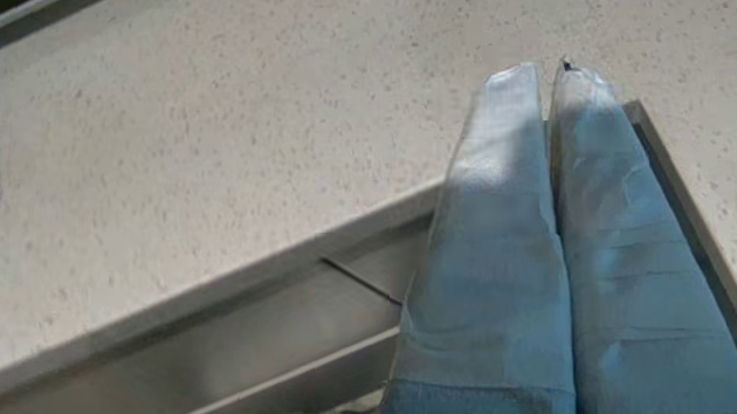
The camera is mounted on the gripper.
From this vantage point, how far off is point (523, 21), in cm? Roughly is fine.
44 cm
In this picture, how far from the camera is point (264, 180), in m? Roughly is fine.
0.46 m
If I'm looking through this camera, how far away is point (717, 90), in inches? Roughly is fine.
16 in
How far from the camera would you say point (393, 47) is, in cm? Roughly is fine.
46 cm
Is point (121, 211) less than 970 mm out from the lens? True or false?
True
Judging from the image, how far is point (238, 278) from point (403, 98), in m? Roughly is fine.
0.14 m
